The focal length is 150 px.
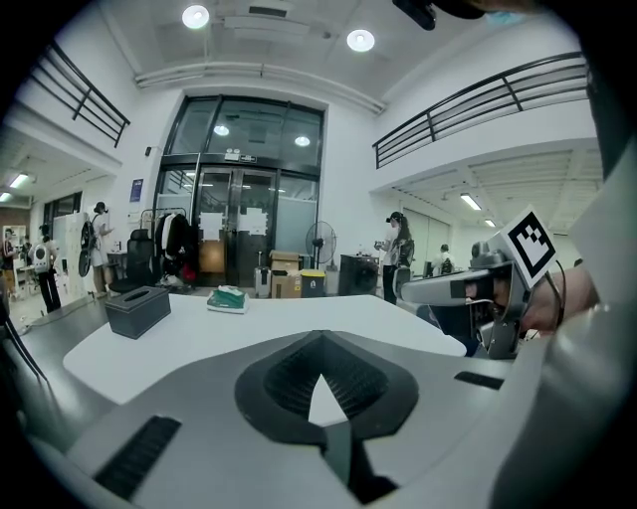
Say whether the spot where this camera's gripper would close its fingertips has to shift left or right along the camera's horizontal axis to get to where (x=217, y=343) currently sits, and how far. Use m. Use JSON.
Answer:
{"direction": "left", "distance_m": 0.287}

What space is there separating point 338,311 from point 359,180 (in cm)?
336.0

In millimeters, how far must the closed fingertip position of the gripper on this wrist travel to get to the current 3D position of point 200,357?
391

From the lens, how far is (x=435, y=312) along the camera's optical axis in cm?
16.4

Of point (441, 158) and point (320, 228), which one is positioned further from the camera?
point (320, 228)

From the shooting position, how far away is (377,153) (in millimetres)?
3142

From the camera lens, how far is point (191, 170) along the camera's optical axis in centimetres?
226.1

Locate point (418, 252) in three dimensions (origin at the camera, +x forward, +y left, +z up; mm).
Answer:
(4089, -3090, 164)

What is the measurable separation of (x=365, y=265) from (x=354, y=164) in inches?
92.91

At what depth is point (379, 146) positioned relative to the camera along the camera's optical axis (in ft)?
10.101

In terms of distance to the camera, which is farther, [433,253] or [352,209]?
[433,253]

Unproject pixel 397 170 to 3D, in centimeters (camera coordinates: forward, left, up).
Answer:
(248.8, -156.3, 170.4)

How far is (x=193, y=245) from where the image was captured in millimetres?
2300

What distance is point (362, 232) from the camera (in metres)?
3.303

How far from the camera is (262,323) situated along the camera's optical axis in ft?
1.588

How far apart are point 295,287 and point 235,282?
1411 mm

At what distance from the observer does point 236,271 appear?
2826 millimetres

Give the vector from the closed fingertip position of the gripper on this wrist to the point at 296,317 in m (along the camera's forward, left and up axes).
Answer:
(0.446, 0.091, -0.181)

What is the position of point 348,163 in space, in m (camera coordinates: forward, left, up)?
(3.050, -0.711, 2.143)

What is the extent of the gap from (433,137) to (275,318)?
131.95 inches

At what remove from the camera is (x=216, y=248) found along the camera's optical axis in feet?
8.662

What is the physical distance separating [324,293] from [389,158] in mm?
3313

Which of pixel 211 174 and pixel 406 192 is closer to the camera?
pixel 211 174

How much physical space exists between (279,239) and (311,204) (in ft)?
3.422

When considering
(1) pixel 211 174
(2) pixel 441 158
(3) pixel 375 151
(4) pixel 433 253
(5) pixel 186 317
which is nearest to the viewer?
(5) pixel 186 317

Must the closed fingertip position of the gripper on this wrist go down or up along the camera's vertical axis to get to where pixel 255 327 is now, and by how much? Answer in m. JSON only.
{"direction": "down", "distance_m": 0.183}

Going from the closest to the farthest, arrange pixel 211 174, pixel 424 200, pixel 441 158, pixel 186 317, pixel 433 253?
pixel 186 317
pixel 441 158
pixel 211 174
pixel 424 200
pixel 433 253
